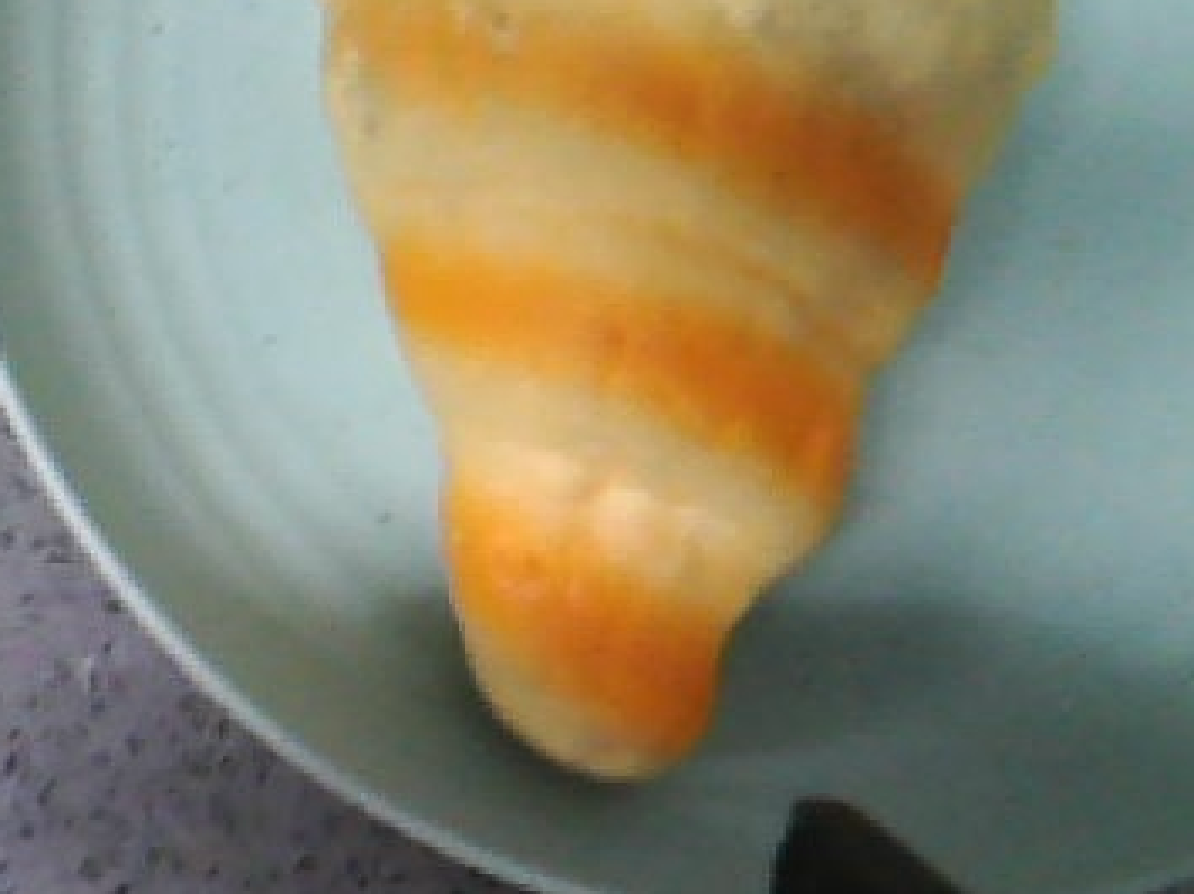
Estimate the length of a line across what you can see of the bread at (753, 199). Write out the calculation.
Actual size ≈ 6.8 cm
Edge pixels: (382, 277), (996, 149)
Size in pixels = √((996 - 382)² + (277 - 149)²) = 627 px
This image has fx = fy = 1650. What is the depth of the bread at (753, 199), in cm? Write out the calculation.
Distance from the camera = focal length · actual size / size in pixels = 1650 · 6.8 / 627 = 17.9 cm
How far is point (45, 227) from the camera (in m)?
0.195
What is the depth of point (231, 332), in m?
0.204
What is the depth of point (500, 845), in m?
0.176
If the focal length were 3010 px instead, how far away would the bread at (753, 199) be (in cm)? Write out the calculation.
Distance from the camera = focal length · actual size / size in pixels = 3010 · 6.8 / 627 = 32.6 cm
